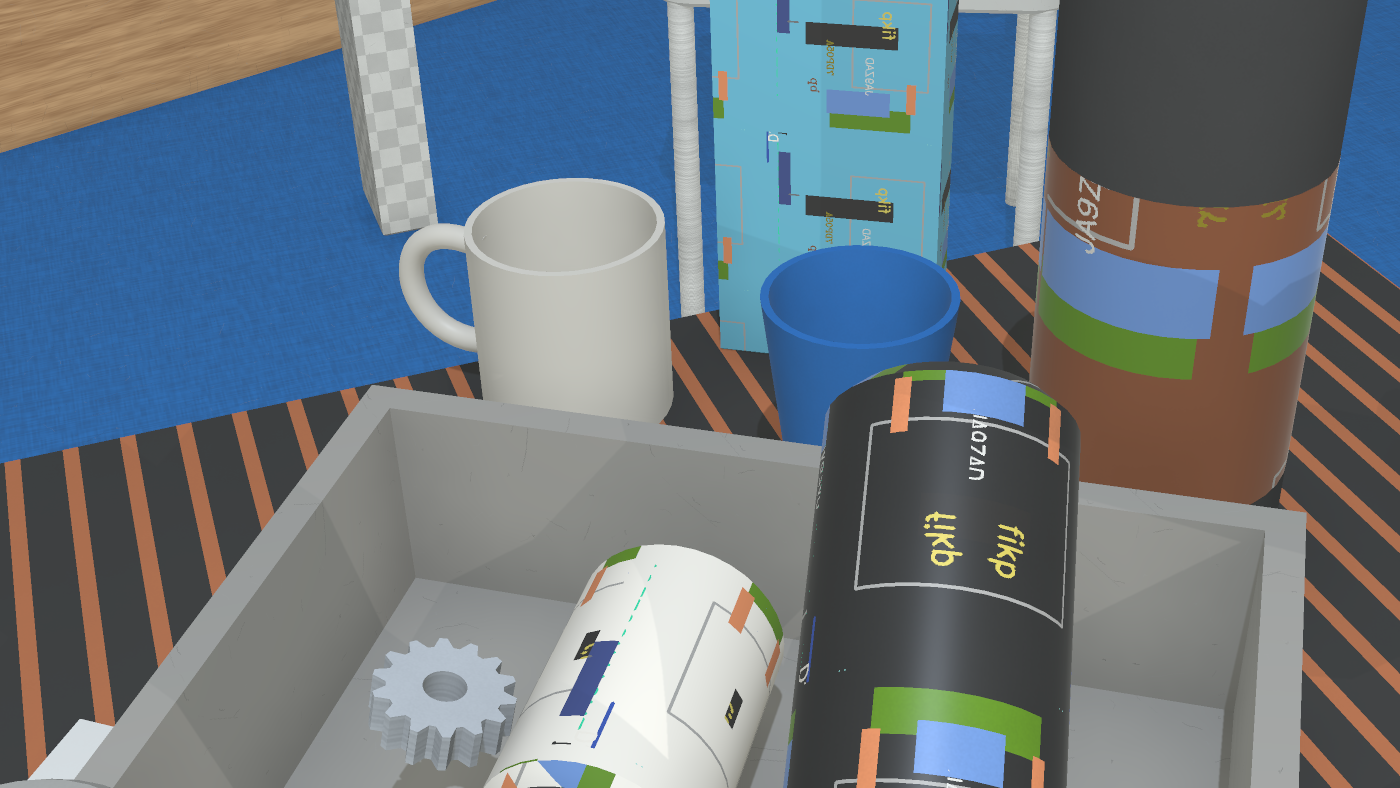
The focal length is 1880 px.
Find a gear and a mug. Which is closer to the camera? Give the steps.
Gear: at (441, 703), depth ≈ 51.0 cm
Mug: at (559, 316), depth ≈ 68.6 cm
Compare the depths: 51.0 < 68.6
Closer to the camera: gear
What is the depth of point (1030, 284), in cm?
81.3
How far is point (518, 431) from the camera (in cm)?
60.5
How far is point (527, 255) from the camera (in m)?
0.75
